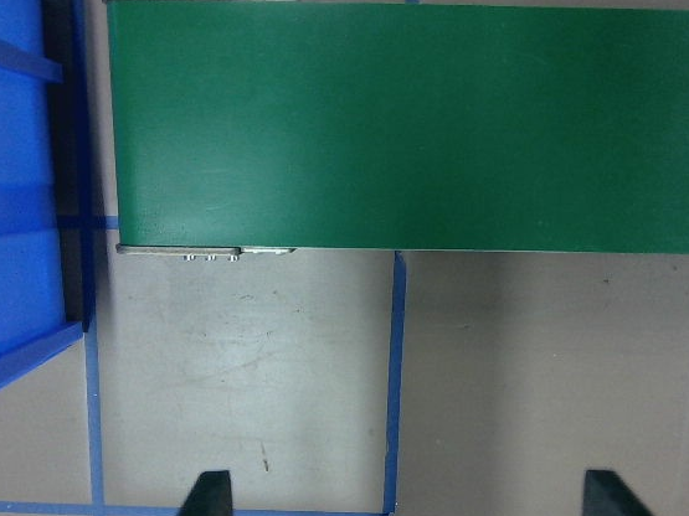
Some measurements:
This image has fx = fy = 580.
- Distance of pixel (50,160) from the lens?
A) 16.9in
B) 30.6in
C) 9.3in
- A
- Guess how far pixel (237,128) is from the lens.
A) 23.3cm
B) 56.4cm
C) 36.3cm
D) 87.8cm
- C
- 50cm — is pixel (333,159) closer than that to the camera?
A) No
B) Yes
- B
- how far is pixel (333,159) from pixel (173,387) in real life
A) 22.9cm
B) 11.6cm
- A
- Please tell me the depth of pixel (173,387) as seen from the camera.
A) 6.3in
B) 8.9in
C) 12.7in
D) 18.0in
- D
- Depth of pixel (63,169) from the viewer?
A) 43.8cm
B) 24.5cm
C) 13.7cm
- A
